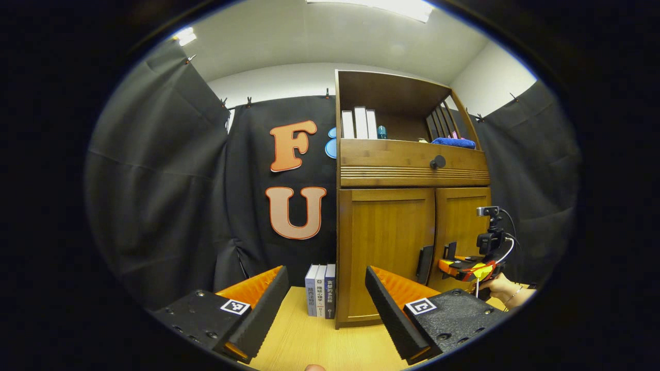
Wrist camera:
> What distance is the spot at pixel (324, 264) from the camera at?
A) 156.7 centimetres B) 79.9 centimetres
B
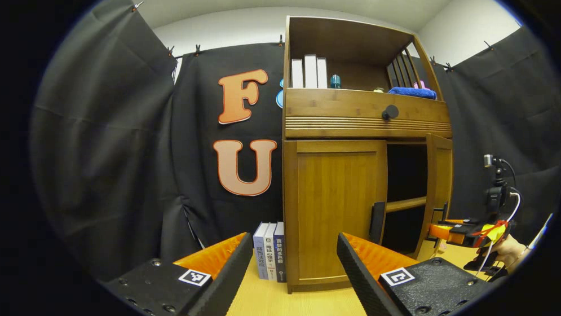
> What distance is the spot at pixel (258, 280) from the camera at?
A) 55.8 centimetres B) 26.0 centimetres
A
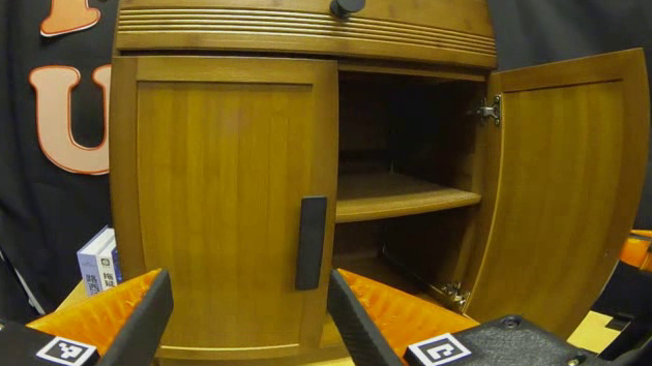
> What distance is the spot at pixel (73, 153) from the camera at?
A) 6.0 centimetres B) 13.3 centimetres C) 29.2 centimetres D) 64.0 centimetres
D
